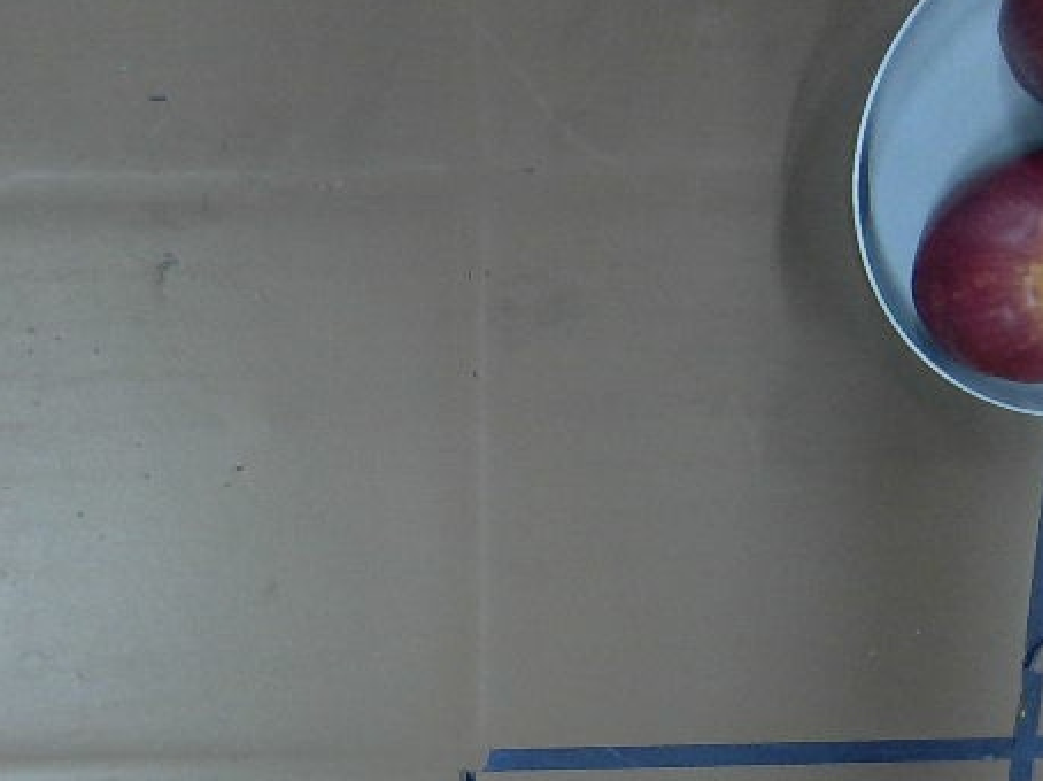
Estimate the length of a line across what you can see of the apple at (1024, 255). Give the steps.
Real span ≈ 7.5 cm
Opposite edges: (1024, 155), (1024, 380)
Span in the image = 380 - 155 = 225 px
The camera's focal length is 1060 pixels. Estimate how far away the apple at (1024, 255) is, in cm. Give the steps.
Distance from the camera = focal length * real span / span in the image = 1060 * 7.5 / 225 = 35.3 cm
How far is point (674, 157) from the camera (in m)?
0.399
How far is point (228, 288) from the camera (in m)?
0.407
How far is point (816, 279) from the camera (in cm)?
40.9
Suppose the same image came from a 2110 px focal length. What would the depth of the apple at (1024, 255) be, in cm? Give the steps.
Distance from the camera = focal length * real span / span in the image = 2110 * 7.5 / 225 = 70.3 cm
